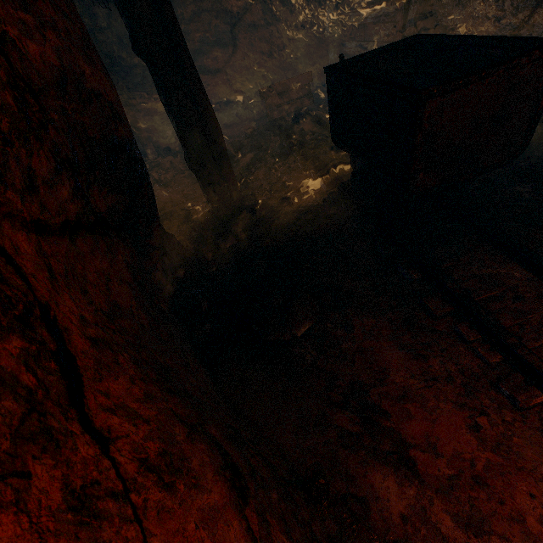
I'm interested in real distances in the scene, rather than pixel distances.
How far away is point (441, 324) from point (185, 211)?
13.5 ft

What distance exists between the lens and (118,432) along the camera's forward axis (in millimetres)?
938

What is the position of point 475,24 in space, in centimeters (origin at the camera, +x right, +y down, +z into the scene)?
(329, -399, 438)

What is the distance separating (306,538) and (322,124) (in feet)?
19.6

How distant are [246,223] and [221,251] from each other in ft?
1.93

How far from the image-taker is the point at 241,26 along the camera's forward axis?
655 cm

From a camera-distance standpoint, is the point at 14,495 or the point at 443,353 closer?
the point at 14,495

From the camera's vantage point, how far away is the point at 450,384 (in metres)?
1.84

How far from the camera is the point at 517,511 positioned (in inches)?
53.8

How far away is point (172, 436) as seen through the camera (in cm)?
111

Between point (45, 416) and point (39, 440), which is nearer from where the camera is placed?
point (39, 440)

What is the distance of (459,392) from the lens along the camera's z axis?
5.86 feet

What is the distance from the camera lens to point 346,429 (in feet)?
6.00

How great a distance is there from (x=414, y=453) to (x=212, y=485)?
126cm

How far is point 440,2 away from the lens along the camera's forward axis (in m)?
4.62

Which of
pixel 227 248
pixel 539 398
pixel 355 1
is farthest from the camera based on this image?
pixel 355 1

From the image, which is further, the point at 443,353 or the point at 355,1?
the point at 355,1

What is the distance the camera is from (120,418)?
0.99 meters

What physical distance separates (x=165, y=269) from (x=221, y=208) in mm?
1266

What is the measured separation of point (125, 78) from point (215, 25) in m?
2.49

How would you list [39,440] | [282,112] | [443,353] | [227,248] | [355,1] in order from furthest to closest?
[355,1], [282,112], [227,248], [443,353], [39,440]

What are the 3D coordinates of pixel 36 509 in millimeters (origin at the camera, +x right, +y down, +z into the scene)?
(-517, 525, 599)

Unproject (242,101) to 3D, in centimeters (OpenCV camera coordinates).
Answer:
(-81, -471, 752)
